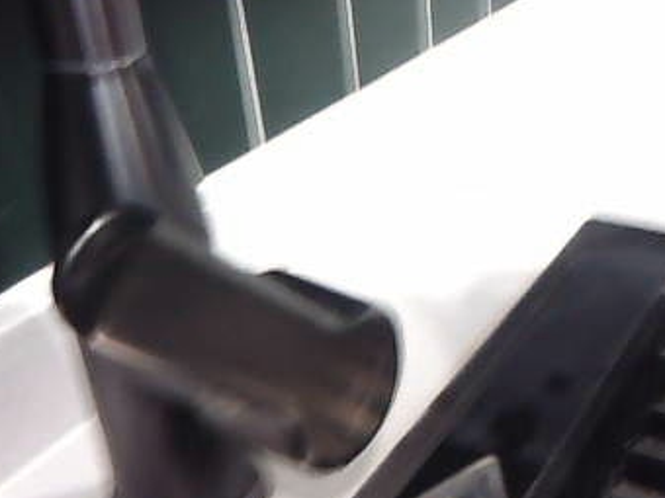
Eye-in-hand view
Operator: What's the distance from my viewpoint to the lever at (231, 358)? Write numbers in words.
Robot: Seventeen centimetres
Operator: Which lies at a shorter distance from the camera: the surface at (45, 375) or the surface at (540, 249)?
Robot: The surface at (45, 375)
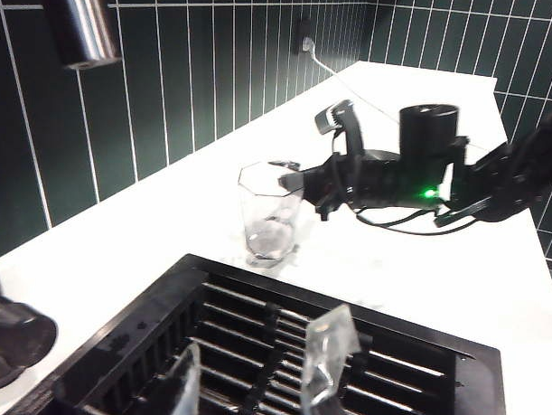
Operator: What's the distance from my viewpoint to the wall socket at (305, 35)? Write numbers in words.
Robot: One hundred seven centimetres
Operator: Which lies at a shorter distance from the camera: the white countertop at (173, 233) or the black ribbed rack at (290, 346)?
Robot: The black ribbed rack
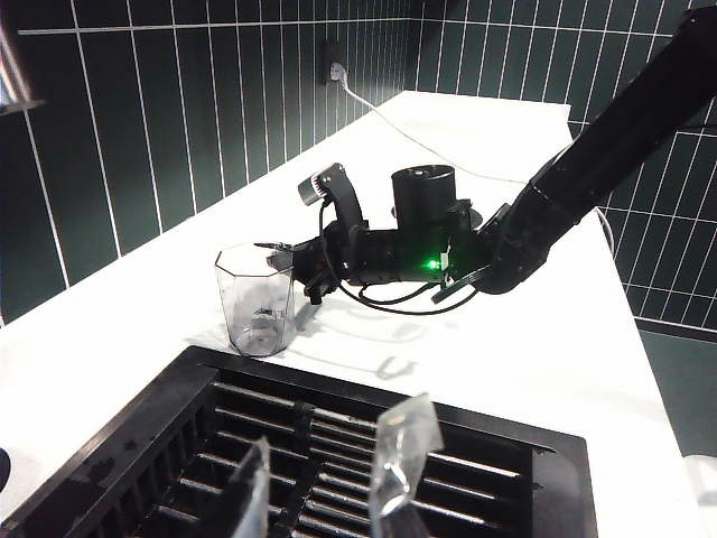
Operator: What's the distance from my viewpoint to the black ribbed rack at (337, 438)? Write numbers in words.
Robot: Forty-eight centimetres
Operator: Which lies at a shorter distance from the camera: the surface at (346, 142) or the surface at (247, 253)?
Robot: The surface at (247, 253)
